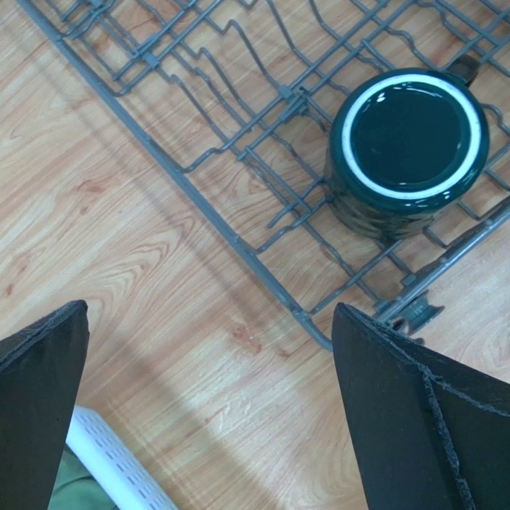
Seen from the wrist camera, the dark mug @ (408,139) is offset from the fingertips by 10.5 centimeters to the right.
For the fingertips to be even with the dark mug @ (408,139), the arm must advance 12.7 centimeters.
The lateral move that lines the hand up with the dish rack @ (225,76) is 0.9 centimeters to the right.
